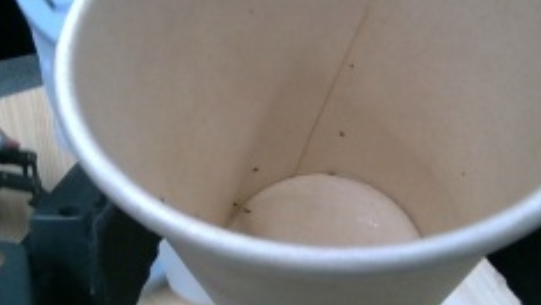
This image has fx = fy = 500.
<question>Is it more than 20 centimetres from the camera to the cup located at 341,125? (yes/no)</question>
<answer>No</answer>
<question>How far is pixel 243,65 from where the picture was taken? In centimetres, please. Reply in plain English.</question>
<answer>Relative to the camera, pixel 243,65 sits at a depth of 10.8 centimetres.</answer>
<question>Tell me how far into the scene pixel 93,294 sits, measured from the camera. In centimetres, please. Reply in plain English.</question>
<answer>Pixel 93,294 is at a depth of 7.2 centimetres.</answer>
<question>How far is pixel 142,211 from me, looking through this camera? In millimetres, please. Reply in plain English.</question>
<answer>Seen from the camera, pixel 142,211 lies at a depth of 51 millimetres.</answer>
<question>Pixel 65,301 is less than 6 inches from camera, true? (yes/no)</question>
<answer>Yes</answer>
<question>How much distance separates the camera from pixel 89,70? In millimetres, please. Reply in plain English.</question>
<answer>Pixel 89,70 is at a depth of 67 millimetres.</answer>
